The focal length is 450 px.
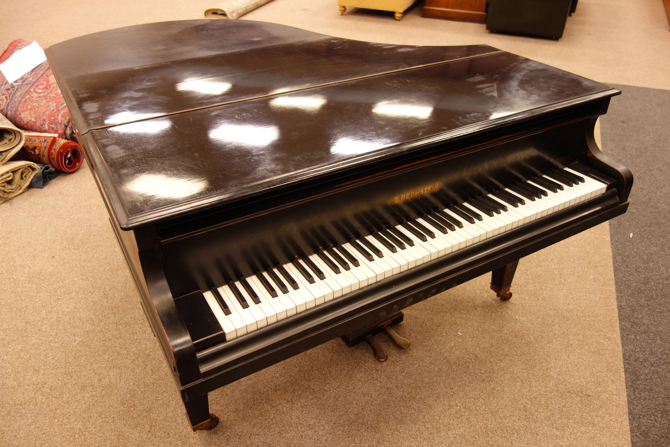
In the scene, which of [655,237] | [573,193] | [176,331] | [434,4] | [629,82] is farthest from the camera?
[434,4]

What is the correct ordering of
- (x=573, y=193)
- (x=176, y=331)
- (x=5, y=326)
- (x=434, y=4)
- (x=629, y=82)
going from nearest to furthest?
1. (x=176, y=331)
2. (x=573, y=193)
3. (x=5, y=326)
4. (x=629, y=82)
5. (x=434, y=4)

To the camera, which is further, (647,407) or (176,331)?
(647,407)

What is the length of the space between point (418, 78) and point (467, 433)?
1.52 meters

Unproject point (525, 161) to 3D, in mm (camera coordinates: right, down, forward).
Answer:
(772, -253, 1843)

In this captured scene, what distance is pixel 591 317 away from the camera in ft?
7.93

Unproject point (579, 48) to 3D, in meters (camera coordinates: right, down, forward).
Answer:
(3.10, -2.22, 5.75)

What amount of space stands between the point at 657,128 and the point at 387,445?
3.96 metres

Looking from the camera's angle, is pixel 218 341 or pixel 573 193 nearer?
pixel 218 341

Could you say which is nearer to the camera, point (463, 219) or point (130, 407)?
point (463, 219)

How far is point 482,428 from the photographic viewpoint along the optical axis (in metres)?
1.91

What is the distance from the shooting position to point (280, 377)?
83.3 inches

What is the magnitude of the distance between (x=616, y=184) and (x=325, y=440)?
1.60 m

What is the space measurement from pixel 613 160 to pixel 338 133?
1.79m

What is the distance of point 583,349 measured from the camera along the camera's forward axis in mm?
2244

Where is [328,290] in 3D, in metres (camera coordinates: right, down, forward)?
(-0.02, 0.21, 1.38)

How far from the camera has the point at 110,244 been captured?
2924mm

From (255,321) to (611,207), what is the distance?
5.05 feet

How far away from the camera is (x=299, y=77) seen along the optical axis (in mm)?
2049

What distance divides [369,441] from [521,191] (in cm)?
119

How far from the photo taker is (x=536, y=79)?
78.3 inches

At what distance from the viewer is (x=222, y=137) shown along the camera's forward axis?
152 centimetres

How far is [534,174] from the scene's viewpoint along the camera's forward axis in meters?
1.91
